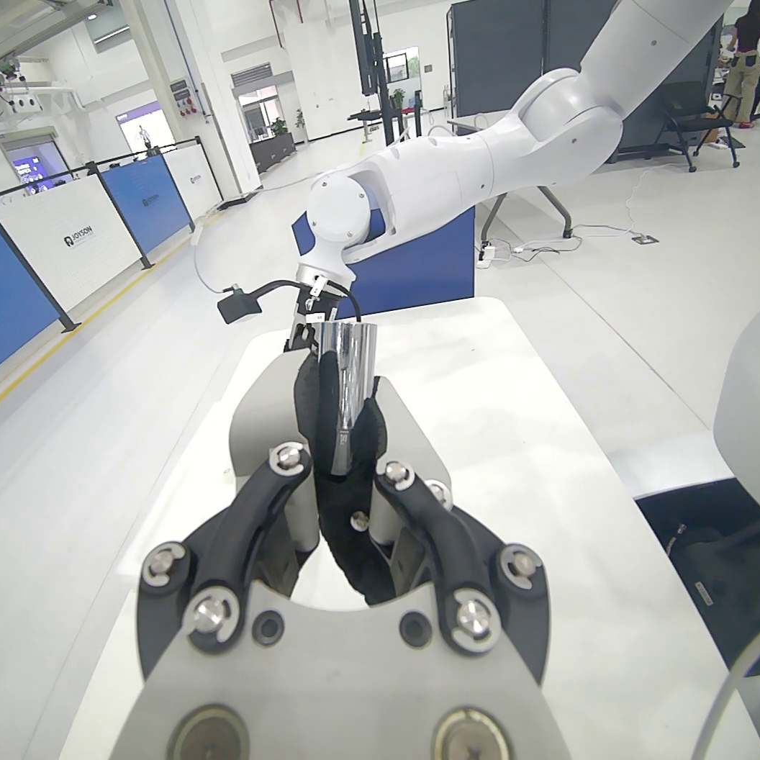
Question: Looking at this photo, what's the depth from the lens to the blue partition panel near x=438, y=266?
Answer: approx. 79 cm

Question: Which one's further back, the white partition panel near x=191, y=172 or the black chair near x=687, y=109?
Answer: the white partition panel

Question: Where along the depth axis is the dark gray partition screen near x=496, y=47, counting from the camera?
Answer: approx. 297 cm

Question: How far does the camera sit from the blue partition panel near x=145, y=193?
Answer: approx. 408 cm

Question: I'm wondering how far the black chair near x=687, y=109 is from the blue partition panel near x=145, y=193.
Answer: approx. 584 cm

